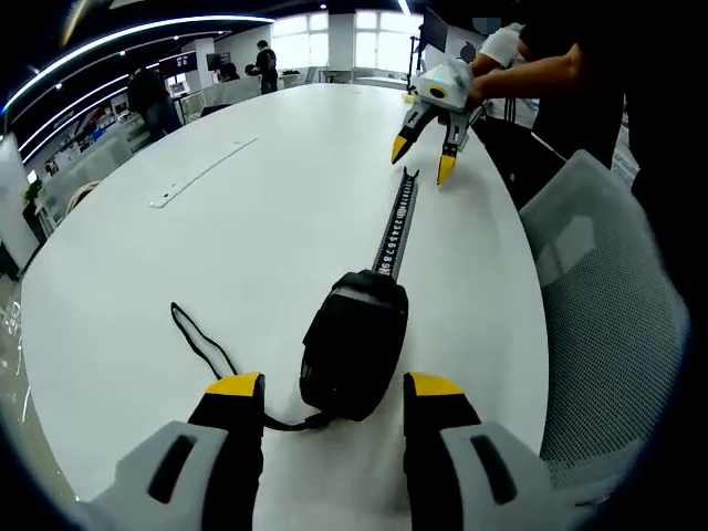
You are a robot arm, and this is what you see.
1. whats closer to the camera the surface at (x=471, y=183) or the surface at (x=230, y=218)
The surface at (x=230, y=218).
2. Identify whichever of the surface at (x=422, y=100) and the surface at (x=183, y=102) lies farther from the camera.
The surface at (x=183, y=102).
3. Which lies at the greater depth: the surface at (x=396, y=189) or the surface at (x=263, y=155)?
The surface at (x=263, y=155).
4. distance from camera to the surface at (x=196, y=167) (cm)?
38 cm.
